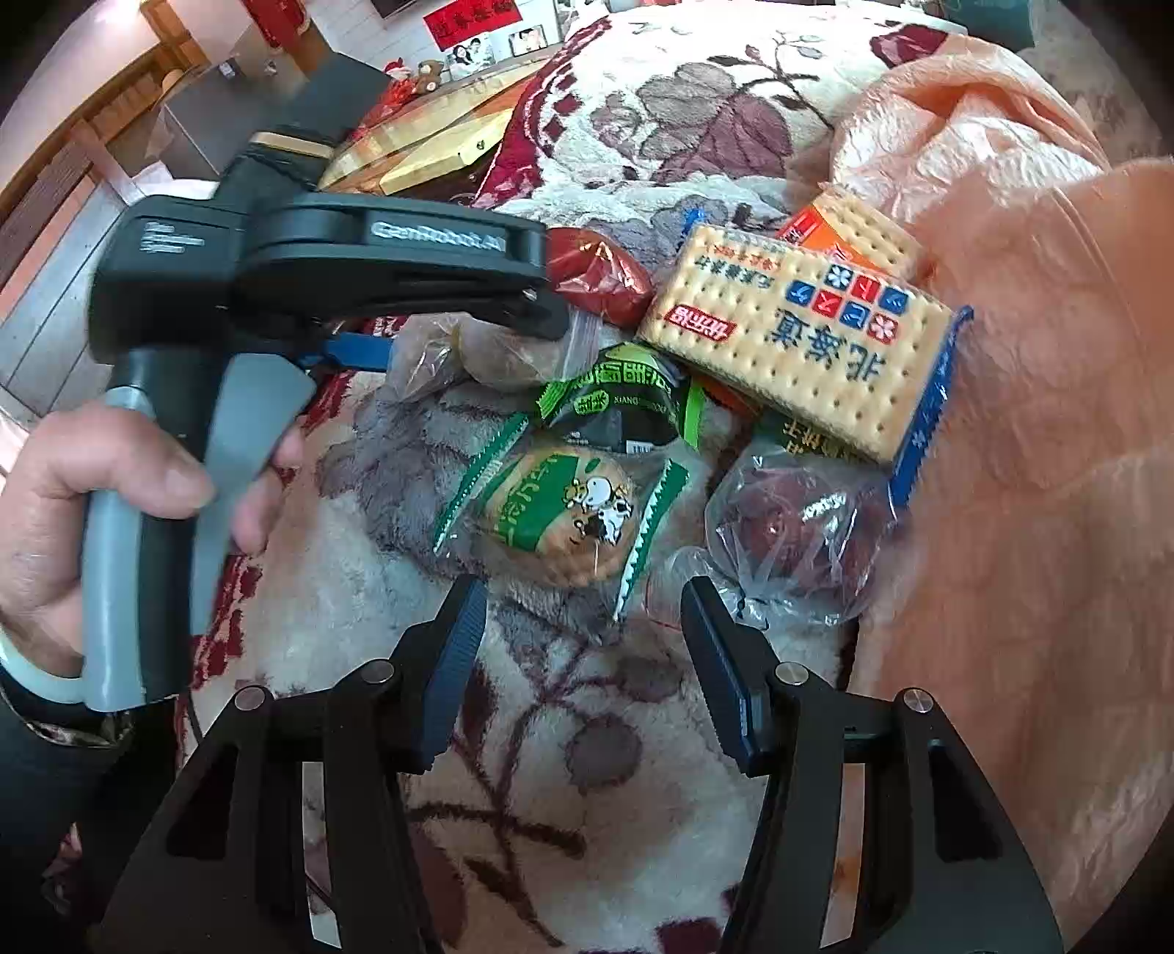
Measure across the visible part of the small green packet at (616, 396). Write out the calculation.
Physical span ≈ 5.8 cm
Opposite edges: (546, 386), (701, 409)
Apparent span = sqrt((701 - 546)^2 + (409 - 386)^2) = 157 px
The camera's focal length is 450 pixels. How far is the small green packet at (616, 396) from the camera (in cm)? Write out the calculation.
Depth = focal length * physical span / apparent span = 450 * 5.8 / 157 = 16.6 cm
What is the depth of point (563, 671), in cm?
14.6
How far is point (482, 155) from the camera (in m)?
0.452
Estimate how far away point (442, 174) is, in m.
0.455
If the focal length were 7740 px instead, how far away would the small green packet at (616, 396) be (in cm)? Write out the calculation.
Depth = focal length * physical span / apparent span = 7740 * 5.8 / 157 = 285.9 cm
